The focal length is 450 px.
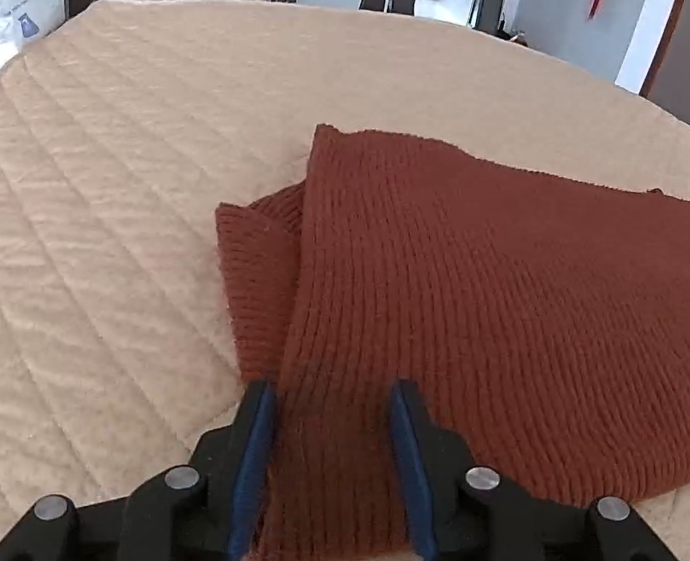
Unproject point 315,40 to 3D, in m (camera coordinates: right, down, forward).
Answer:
(-0.026, -0.227, 0.381)

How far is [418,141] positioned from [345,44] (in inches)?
8.42

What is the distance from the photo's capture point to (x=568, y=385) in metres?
0.138

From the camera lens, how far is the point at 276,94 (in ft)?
0.939

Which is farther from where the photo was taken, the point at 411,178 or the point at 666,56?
the point at 666,56

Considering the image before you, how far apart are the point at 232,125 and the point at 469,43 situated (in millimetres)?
355

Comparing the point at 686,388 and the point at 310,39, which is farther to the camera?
the point at 310,39

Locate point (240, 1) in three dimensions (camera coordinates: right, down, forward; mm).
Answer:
(-125, -343, 462)

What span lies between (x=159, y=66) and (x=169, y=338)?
0.259 metres

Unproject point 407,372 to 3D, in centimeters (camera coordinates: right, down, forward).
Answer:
(1.9, 2.8, 13.5)

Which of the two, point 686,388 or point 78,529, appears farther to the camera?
point 686,388

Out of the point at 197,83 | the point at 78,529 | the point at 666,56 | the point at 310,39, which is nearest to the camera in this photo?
the point at 78,529

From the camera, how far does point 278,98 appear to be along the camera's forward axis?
0.930ft

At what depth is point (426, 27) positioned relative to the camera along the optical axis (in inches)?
18.79

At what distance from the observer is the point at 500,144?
0.288 metres

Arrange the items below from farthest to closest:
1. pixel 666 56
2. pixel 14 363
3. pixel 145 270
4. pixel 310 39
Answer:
pixel 666 56, pixel 310 39, pixel 145 270, pixel 14 363

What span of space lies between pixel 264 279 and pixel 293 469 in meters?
0.068

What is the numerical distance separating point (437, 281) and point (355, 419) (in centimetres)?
6.4

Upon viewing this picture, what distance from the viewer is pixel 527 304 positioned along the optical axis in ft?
0.528

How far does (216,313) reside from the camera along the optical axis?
159 mm

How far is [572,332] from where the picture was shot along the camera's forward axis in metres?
0.154

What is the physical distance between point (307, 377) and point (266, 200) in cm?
9.2

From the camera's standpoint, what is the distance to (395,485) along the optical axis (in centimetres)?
11.2
